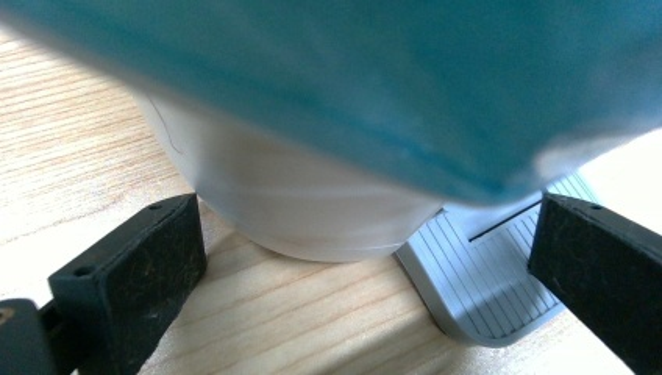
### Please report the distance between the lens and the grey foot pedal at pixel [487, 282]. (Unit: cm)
Relative to the camera, the grey foot pedal at pixel [487, 282] sits at a depth of 9.6 centimeters.

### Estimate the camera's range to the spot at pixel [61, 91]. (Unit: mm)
The distance between the lens and the spot at pixel [61, 91] is 121 millimeters.

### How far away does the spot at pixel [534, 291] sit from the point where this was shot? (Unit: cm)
The spot at pixel [534, 291] has a depth from the camera of 8.9 centimeters.

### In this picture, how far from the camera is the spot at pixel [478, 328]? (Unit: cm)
The spot at pixel [478, 328] is at a depth of 9.1 centimeters.

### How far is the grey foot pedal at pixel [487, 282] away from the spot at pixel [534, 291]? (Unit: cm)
The distance of the grey foot pedal at pixel [487, 282] from the spot at pixel [534, 291] is about 1.2 centimeters.

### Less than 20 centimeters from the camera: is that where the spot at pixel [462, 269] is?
Yes.

